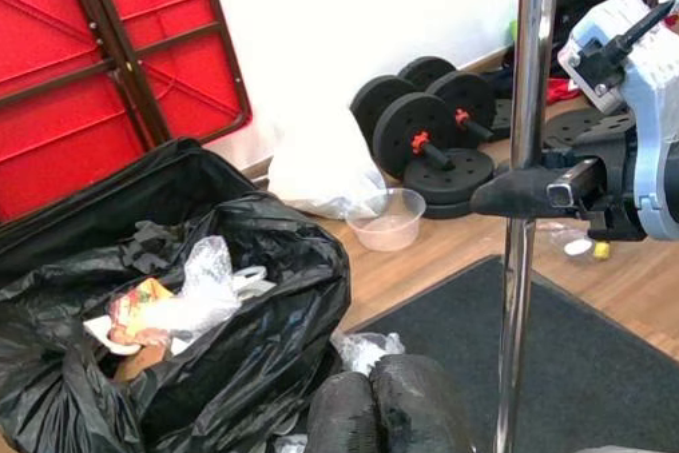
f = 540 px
Considering only width, is the black rubbish bag @ x=161, y=436 too wide to pass between fingers opened to 10 inches?
Yes

In the picture, would the black rubbish bag @ x=161, y=436 be moved right or left to get to the thin metal pole @ x=517, y=239?
Right

Compared with the thin metal pole @ x=517, y=239, is the black rubbish bag @ x=161, y=436 farther from the camera or closer to it?
Farther

What vertical direction in the picture is the black rubbish bag @ x=161, y=436 from the thin metal pole @ x=517, y=239, up or down?
Down

